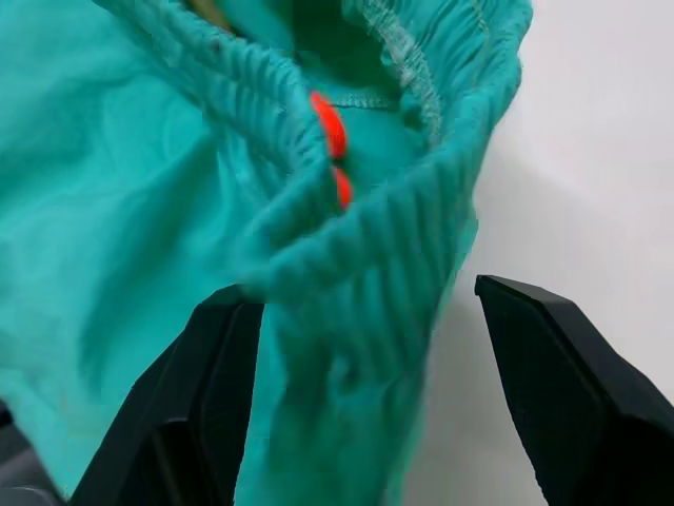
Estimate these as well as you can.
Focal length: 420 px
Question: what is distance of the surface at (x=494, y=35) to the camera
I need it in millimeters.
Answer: 99 mm.

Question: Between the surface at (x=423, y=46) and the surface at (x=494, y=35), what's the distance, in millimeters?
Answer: 24 mm.

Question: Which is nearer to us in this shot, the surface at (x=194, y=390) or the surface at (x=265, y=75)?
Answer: The surface at (x=194, y=390).

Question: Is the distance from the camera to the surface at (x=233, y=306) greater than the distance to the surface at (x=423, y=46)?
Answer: Nope.

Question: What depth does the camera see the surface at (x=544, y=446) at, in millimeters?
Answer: 73 mm.

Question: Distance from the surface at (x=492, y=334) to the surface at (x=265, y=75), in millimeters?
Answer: 80 mm.

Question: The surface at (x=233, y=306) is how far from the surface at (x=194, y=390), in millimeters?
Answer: 18 mm.

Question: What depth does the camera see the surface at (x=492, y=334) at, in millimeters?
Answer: 92 mm.

